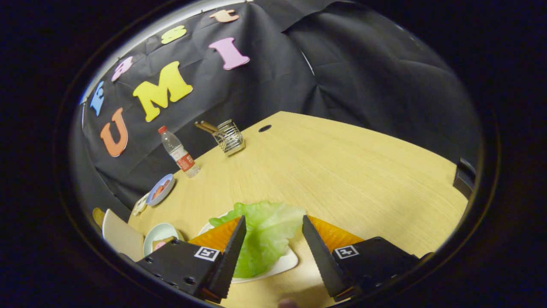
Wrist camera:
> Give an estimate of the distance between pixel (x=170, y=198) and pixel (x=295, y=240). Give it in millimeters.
473 mm.
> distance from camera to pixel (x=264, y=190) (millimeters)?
241 mm.
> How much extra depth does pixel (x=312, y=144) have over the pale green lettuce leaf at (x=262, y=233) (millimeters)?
171 mm.
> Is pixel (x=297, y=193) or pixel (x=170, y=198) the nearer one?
Pixel (x=297, y=193).
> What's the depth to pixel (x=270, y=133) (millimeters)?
485 mm.
